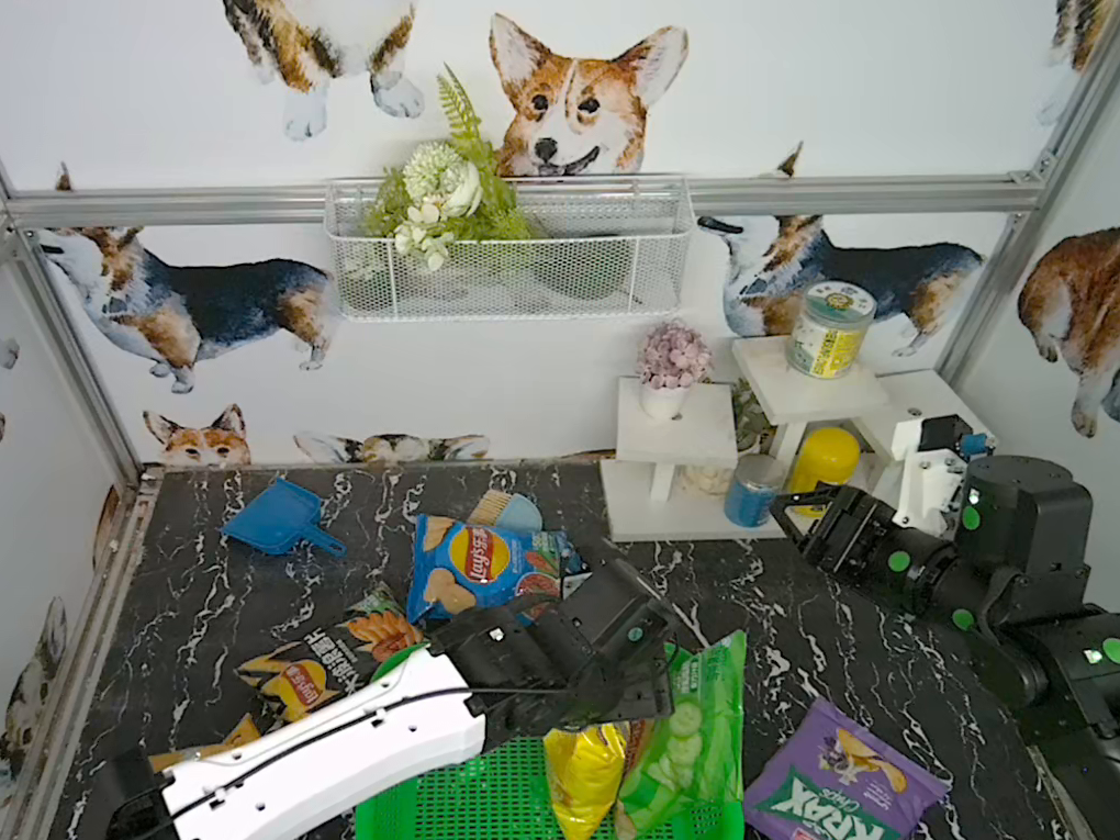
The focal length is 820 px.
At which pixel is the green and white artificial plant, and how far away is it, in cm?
(449, 191), 79.2 cm
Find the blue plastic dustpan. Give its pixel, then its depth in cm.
(286, 516), 119.7 cm
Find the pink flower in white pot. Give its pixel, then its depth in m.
(671, 356), 0.998 m
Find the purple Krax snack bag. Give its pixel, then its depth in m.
(843, 799), 0.872 m
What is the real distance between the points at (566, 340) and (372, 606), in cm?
44.1
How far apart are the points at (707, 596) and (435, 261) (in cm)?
55.5
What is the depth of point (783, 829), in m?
0.862
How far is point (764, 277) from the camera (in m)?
1.060
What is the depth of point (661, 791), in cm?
81.1
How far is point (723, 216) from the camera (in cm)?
100.1
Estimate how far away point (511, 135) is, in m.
0.915
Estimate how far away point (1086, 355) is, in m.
0.930
